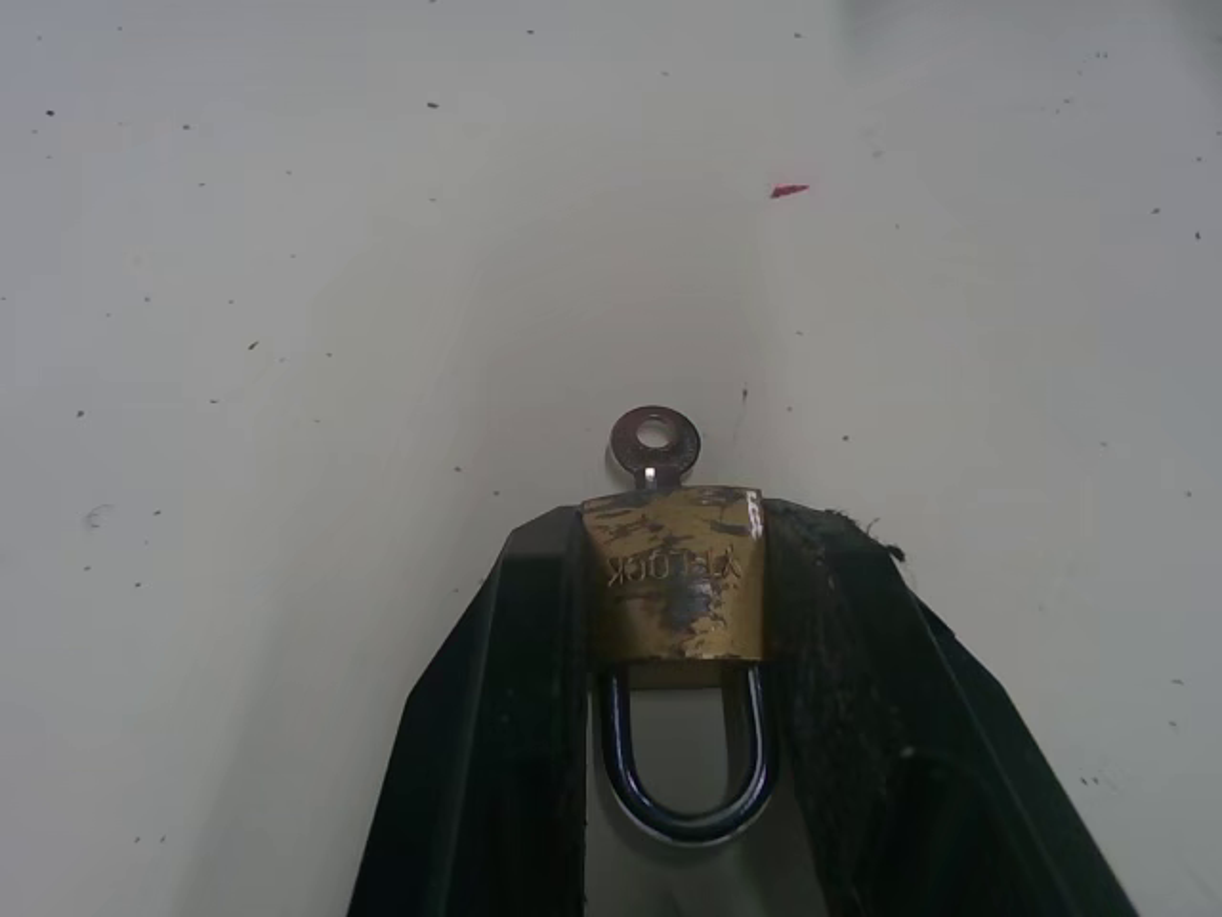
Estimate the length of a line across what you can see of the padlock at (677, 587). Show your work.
Actual size ≈ 5.6 cm
Opposite edges: (664, 408), (698, 846)
Size in the image = √((698 - 664)² + (846 - 408)²) = 439 px
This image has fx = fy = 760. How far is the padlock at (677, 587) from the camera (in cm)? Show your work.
Depth = focal length × actual size / size in the image = 760 × 5.6 / 439 = 9.7 cm
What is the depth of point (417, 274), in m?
0.13
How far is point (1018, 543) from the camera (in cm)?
10.0
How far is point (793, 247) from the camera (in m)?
0.13
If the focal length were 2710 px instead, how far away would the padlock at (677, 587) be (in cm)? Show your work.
Depth = focal length × actual size / size in the image = 2710 × 5.6 / 439 = 34.6 cm
